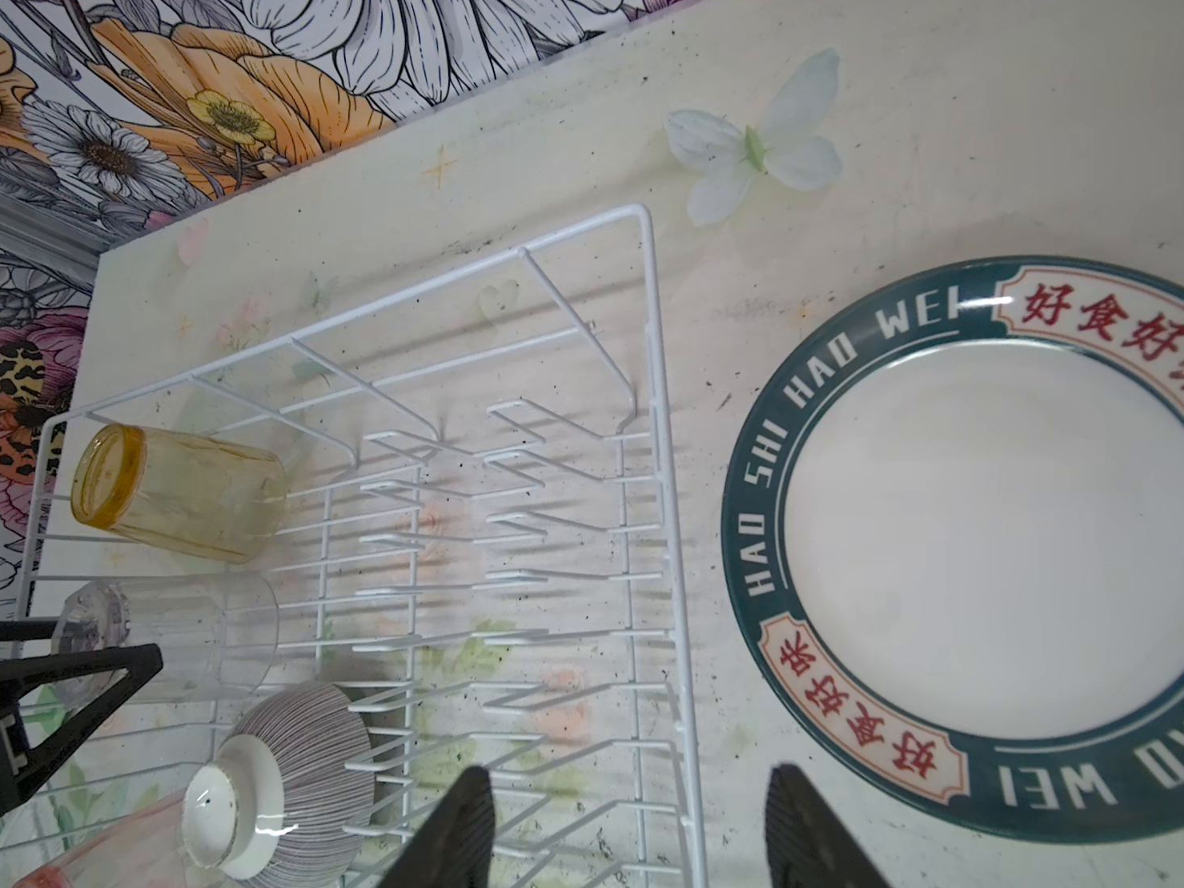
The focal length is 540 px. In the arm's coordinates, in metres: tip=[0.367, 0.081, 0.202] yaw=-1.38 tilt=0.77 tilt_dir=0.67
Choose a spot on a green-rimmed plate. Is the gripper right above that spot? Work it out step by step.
Green-rimmed plate: at (1039, 545)
Spot straight below the gripper: (765, 684)
Error right in the picture ~ 0.107 m
Error up in the picture ~ 0.051 m
Picture right, in the arm's axes = (cos(yaw), sin(yaw)) = (cos(-1.38), sin(-1.38)) = (0.190, -0.982)
Picture up, in the arm's axes = (-sin(yaw), cos(yaw)) = (0.982, 0.190)
Move = error right * picture right + error up * picture up = 0.107 * (0.190, -0.982) + 0.051 * (0.982, 0.190) = (0.070, -0.095) m
Goal = tip + move = (0.367, 0.081) + (0.070, -0.095) = (0.437, -0.014) m
Distance to move = sqrt(0.070**2 + (-0.095)**2) = 0.118 m
Lined up (within 0.02 m)? 0.118 >= 0.02, so no
